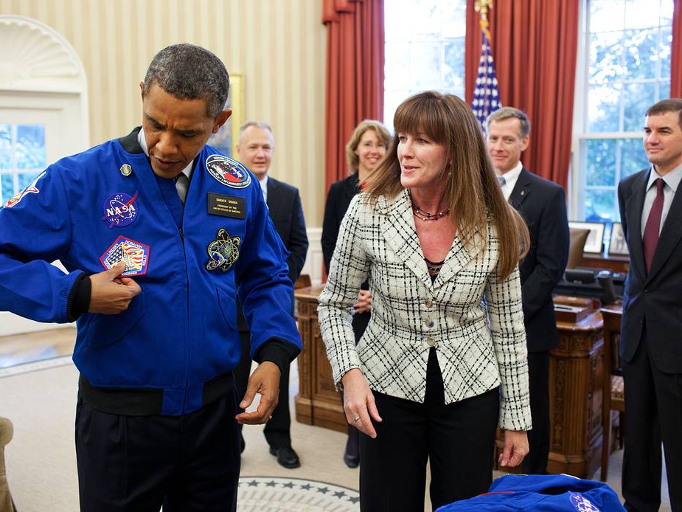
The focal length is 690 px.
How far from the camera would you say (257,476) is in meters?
3.49

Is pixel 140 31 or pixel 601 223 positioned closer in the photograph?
pixel 601 223

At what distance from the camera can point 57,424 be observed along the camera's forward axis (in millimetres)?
4289

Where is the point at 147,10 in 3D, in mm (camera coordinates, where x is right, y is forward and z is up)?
(-1914, 6860, 2430)

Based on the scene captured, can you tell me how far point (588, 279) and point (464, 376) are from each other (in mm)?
2485

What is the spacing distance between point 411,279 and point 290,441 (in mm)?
2332

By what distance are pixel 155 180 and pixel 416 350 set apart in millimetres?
756

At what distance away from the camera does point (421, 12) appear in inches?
288

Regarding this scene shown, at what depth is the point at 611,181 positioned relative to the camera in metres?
6.77

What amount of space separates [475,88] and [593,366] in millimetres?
3768

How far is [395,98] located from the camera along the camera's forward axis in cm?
755

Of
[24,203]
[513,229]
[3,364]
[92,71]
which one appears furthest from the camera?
[92,71]

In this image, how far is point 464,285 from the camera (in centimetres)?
171

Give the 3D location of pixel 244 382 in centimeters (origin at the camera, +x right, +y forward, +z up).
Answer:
(-44, 315, -58)

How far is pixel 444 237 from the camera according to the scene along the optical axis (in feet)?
5.86

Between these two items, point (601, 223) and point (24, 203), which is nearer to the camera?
point (24, 203)

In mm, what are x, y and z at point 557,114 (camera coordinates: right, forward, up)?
(2017, 6436, 1318)

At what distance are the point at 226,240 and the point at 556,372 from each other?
229 centimetres

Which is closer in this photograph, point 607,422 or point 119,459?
point 119,459

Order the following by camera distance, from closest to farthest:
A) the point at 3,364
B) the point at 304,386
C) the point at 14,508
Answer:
the point at 14,508
the point at 304,386
the point at 3,364

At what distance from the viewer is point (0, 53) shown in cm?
638

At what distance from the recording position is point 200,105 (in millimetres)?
1401

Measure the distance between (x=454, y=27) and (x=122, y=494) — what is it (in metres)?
6.64
